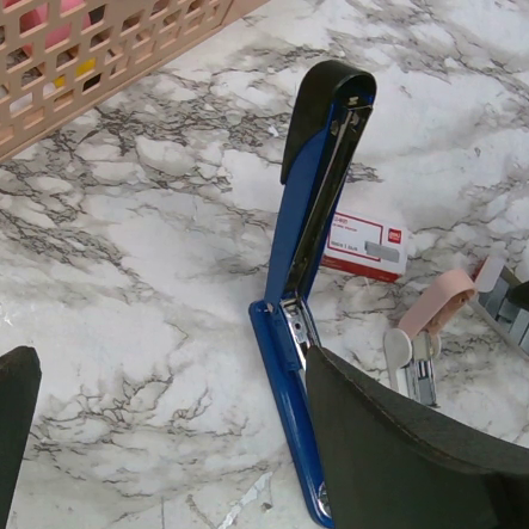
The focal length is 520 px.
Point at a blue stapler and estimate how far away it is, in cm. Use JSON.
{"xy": [333, 106], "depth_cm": 22.0}
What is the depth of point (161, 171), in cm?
33.4
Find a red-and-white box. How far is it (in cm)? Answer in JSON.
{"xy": [364, 245], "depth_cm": 35.3}
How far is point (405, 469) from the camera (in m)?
0.081
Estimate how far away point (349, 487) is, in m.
0.109
